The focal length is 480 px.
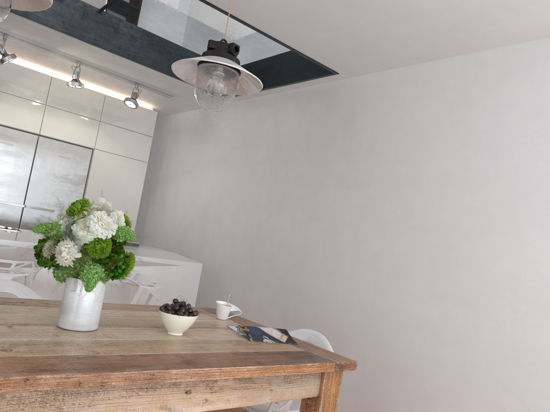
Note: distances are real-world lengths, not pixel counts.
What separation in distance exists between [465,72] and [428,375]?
1.86 meters

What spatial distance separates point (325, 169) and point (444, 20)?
143cm

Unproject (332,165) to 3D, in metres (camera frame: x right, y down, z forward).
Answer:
(0.45, -0.31, 3.69)

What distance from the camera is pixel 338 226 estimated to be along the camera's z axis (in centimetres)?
353

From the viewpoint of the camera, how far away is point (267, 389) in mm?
1601

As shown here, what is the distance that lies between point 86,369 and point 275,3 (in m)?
2.30

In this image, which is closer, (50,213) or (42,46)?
(42,46)

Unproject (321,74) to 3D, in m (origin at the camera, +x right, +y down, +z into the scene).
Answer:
(0.37, -1.04, 3.77)

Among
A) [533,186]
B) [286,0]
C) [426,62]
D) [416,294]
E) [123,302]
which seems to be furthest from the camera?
[123,302]

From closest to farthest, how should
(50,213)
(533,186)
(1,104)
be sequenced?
(533,186)
(1,104)
(50,213)

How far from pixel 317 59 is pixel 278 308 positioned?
1.95 metres

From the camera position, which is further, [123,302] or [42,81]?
[42,81]

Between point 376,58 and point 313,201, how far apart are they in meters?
1.16

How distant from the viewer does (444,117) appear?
9.93 feet

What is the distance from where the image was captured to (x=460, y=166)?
9.47 ft

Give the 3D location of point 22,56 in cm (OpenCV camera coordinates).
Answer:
(-245, -145, 461)

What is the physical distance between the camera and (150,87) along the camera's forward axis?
483cm

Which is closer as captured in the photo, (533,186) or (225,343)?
(225,343)

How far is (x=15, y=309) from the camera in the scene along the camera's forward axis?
5.60 feet

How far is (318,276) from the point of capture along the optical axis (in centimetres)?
359

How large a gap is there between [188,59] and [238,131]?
117 inches

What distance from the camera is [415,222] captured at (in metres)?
3.05

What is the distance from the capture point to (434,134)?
306 centimetres
